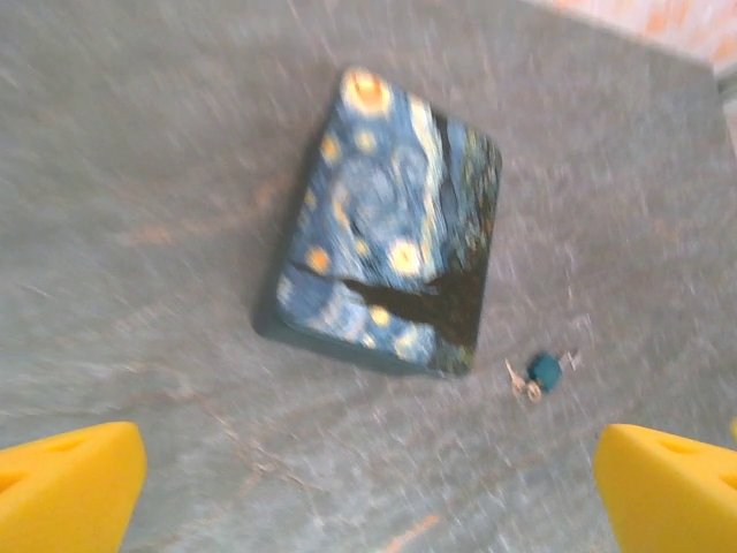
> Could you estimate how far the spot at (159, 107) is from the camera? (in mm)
Roughly 307 millimeters from the viewpoint.
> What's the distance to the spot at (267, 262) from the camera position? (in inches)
The camera is 12 inches from the spot at (267, 262).
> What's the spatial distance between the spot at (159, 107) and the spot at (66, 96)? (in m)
Straight line: 0.05 meters.
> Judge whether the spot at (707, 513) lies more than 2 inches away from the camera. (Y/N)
Y.
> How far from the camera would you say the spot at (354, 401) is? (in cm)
Roughly 32 centimeters.
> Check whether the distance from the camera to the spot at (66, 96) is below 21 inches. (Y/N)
Y.
